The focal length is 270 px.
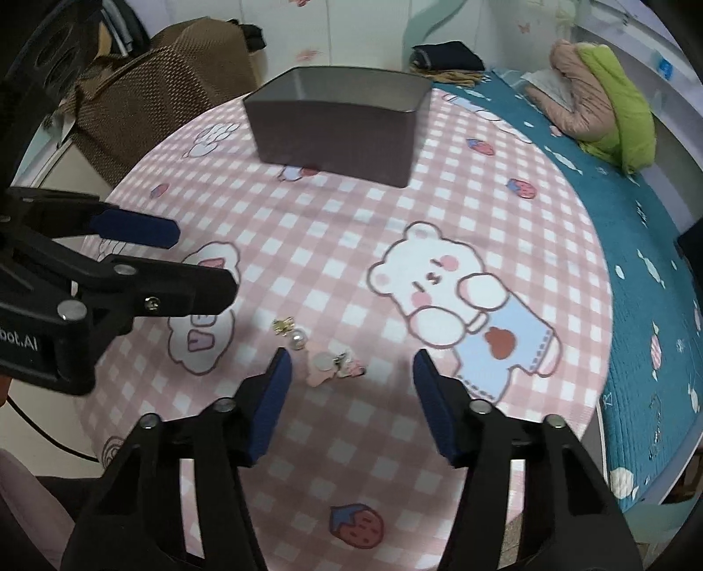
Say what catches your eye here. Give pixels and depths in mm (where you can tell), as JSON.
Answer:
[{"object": "brown dotted bag", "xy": [154, 88]}, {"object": "pink flower earring", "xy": [334, 367], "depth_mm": 139}, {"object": "teal sheet", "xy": [637, 264]}, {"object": "gold-and-pearl earring", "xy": [290, 332], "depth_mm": 150}]

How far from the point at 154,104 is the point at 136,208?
0.522 meters

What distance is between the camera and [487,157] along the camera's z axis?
0.723 ft

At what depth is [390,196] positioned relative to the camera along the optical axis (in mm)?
197

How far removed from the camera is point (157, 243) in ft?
0.431

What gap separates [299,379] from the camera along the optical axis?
137 mm

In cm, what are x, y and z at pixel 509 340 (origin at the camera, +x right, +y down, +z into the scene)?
(9.4, 3.2, 13.9)

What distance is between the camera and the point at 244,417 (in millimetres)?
69

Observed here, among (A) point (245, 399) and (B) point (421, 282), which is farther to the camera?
(B) point (421, 282)

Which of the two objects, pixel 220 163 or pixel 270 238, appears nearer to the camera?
pixel 270 238

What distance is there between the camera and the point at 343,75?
0.184 m

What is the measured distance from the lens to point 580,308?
0.470 feet

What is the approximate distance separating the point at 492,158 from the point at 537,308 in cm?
16.0

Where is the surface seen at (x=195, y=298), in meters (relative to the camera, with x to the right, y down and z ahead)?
(-0.053, 0.004, 0.082)

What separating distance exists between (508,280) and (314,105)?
17.8 centimetres

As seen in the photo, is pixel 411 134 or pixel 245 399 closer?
pixel 245 399

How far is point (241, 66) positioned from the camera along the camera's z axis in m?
0.654

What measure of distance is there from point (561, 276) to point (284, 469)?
21.9cm
